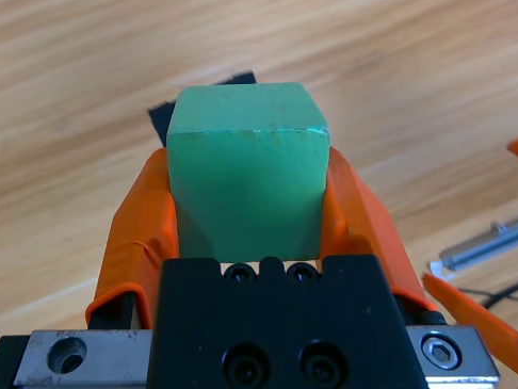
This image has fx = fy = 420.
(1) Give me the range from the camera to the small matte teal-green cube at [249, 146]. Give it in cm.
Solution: About 10.9 cm from the camera.
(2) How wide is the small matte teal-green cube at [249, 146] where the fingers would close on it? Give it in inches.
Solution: Maybe 1.6 in.
